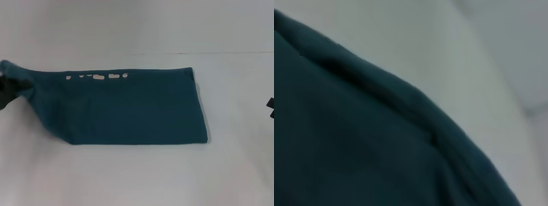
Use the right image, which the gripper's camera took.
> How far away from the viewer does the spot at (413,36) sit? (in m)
0.664
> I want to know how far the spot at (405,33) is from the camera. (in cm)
63.8
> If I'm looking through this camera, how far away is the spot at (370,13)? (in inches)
21.7
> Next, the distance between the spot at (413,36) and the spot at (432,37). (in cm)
9.3
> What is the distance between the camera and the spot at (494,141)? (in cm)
85.6
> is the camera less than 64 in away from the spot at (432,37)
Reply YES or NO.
YES
